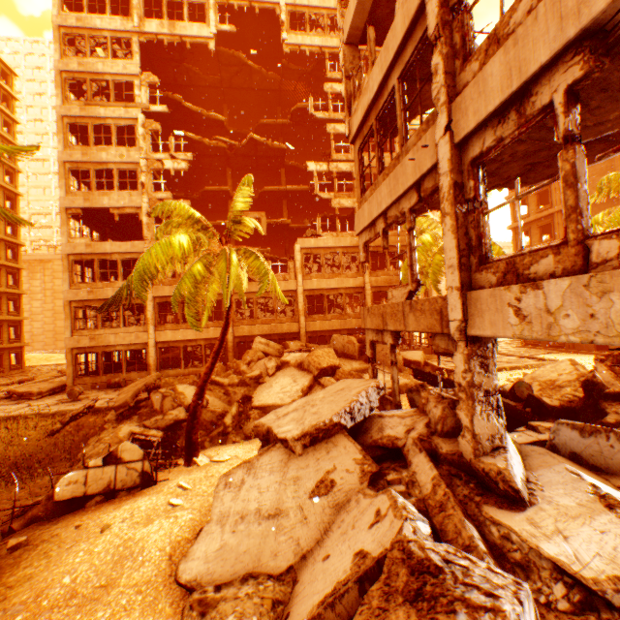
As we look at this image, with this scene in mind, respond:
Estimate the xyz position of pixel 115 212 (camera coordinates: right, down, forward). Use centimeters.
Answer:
(-1284, -644, 2050)

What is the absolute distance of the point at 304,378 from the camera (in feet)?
50.4

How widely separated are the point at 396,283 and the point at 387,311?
16137 millimetres

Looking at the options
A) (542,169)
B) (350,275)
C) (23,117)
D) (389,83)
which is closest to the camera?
(542,169)

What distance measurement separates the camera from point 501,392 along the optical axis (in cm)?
913

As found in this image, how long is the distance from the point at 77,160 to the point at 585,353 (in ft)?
131

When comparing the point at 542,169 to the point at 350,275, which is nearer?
the point at 542,169

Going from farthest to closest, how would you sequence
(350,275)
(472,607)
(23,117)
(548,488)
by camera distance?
(23,117), (350,275), (548,488), (472,607)

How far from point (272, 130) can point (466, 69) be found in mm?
27655

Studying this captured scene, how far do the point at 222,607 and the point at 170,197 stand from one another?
22.3 meters

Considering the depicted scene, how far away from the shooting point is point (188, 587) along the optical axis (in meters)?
4.45

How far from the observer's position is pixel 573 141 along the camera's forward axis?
3.31m

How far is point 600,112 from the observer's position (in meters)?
4.48

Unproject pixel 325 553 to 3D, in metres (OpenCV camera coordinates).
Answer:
(0.20, 3.22, 4.10)

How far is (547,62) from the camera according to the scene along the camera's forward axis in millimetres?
3324

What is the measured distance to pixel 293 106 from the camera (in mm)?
29656

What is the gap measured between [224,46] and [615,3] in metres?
32.2

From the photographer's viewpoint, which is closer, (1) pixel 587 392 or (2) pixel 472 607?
(2) pixel 472 607

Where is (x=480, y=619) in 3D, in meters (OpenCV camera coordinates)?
(1.19, 2.17, 2.18)

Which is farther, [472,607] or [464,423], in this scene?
[464,423]

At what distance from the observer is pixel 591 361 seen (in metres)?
21.8

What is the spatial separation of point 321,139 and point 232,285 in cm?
2632

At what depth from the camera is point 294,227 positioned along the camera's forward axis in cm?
2741
